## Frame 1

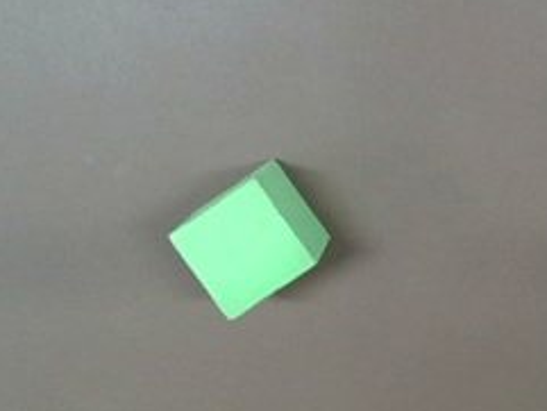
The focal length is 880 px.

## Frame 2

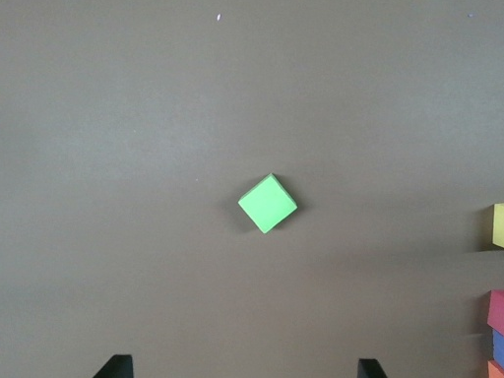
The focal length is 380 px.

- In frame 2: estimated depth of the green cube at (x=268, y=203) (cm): 53.9
